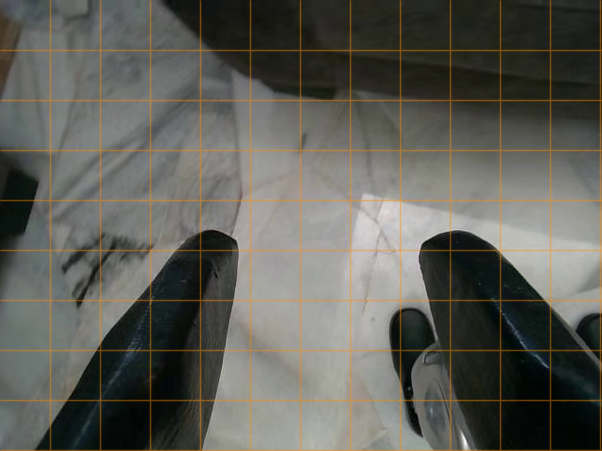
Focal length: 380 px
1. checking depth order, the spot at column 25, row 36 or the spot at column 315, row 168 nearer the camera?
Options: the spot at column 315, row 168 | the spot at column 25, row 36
the spot at column 315, row 168
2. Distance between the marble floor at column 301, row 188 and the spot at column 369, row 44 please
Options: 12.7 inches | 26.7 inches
12.7 inches
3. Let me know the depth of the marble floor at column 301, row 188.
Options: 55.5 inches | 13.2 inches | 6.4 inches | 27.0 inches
27.0 inches
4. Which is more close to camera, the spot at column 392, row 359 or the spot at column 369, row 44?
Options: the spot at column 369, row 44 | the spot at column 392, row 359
the spot at column 369, row 44
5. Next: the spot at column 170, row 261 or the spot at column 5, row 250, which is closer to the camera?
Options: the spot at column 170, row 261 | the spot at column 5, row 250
the spot at column 170, row 261
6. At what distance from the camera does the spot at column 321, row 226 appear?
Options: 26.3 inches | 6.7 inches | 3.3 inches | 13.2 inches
26.3 inches
